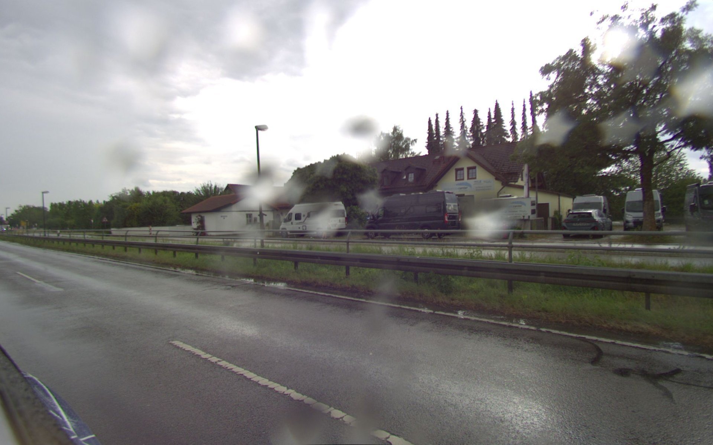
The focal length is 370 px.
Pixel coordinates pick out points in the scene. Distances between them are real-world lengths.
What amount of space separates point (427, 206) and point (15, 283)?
18302mm

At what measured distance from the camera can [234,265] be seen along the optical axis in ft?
38.5

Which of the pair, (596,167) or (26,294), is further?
(596,167)

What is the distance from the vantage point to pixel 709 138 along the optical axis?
1428 cm

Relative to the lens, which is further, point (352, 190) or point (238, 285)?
point (352, 190)

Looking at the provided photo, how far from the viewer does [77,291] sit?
8.55 meters

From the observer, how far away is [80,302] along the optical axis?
284 inches

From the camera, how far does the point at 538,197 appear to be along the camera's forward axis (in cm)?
2993

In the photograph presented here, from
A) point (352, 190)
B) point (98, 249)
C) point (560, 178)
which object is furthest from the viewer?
point (560, 178)

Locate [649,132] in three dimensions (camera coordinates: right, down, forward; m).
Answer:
(15.10, -4.35, 18.76)

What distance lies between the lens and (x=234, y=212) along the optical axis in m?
41.8

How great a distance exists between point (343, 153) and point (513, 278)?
27.5m

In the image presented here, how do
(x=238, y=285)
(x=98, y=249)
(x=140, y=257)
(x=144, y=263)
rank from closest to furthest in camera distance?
(x=238, y=285), (x=144, y=263), (x=140, y=257), (x=98, y=249)

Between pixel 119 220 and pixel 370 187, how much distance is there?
1487 inches

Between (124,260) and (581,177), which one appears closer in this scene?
(124,260)

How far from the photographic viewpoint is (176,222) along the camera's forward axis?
48139mm

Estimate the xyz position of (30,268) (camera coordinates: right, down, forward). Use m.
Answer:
(-12.18, 1.75, 14.07)

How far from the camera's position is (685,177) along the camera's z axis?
47159 millimetres

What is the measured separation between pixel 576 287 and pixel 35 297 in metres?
11.1

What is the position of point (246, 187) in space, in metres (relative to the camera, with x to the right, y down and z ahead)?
(-16.51, -5.25, 58.70)

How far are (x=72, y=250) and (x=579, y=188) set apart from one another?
49.2 m

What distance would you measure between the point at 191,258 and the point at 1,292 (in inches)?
266

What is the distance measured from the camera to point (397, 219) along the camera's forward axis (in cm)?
2305
